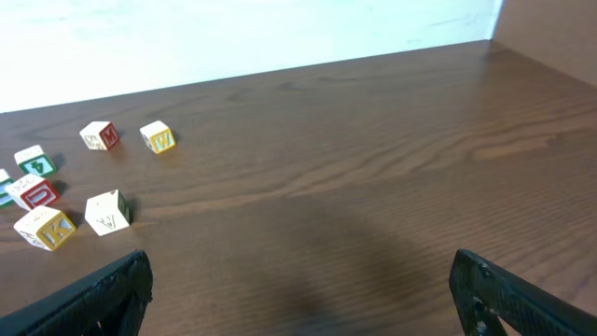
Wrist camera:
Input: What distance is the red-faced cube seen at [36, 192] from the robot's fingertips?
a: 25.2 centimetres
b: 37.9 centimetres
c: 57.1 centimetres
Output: b: 37.9 centimetres
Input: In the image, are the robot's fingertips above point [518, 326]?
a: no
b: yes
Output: b: yes
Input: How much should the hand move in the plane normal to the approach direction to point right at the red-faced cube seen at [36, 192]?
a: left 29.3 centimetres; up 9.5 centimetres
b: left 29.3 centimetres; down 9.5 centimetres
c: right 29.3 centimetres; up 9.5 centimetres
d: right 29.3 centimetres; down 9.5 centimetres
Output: b: left 29.3 centimetres; down 9.5 centimetres
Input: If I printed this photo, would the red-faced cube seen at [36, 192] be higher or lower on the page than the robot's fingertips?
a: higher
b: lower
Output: a: higher
